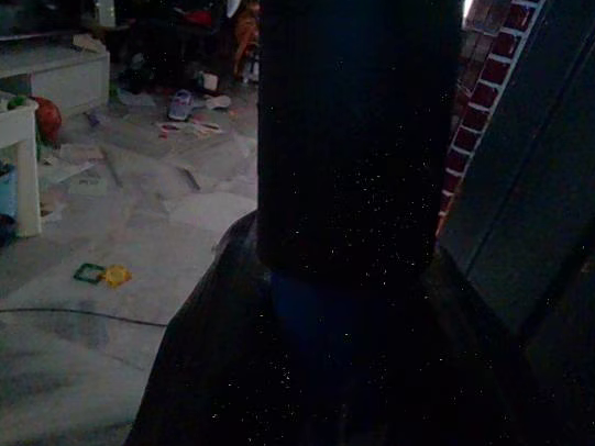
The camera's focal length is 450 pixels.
- Along the viewing direction, how far away is the point at (489, 193)? A rough figure will do. Reply in plain English.
- Roughly 39 cm.
- Along the viewing direction, how far away is the point at (513, 155)? A rough figure will do. Reply in plain English.
- Roughly 37 cm.
- Along the viewing direction, how far away is the point at (106, 419)? A rough figure will do. Reply in plain English.
- Roughly 87 cm.
- Along the viewing direction, how far away is the point at (295, 337)? A rough figure will do. Reply in plain English.
- Roughly 6 cm.
- Along the viewing direction, how far away is the point at (98, 350)? A rough figure will do. Reply in plain English.
- Roughly 99 cm.
- Along the viewing direction, how far away is the point at (95, 279)? A rough figure will do. Reply in plain English.
- Roughly 117 cm.
